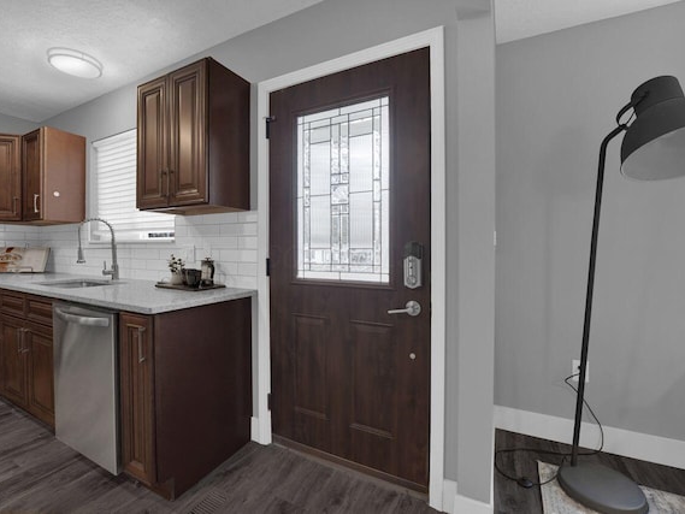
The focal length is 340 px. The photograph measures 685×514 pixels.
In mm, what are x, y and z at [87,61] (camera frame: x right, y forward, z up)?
(-1860, 2473, 1420)

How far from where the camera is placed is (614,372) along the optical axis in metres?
2.03

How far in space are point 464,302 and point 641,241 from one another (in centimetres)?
129

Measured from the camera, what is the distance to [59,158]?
3135mm

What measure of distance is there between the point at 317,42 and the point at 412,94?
0.72m

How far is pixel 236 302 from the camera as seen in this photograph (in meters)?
2.09

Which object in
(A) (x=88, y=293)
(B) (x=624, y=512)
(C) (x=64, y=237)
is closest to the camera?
(B) (x=624, y=512)

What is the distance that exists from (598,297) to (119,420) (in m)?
2.78

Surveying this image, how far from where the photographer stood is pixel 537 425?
7.28 feet

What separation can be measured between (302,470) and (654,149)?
2.29m

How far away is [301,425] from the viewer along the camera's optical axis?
80.3 inches

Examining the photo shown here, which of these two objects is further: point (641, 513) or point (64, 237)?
point (64, 237)

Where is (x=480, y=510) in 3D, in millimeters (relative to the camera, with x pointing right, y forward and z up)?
(608, 1510, -1117)

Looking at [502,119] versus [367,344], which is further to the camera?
[502,119]

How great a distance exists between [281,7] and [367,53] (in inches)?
27.1

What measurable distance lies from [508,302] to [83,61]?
3.42m

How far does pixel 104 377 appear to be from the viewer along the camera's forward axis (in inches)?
70.0

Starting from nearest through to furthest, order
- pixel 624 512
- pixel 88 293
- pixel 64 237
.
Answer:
pixel 624 512 → pixel 88 293 → pixel 64 237

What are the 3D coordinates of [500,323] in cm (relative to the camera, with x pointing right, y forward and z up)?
(107, 234, -45)

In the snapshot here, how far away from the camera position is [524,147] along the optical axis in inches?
87.4

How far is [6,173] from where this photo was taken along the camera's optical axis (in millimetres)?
3280

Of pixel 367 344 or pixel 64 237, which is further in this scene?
pixel 64 237

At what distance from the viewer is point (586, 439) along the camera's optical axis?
208 centimetres
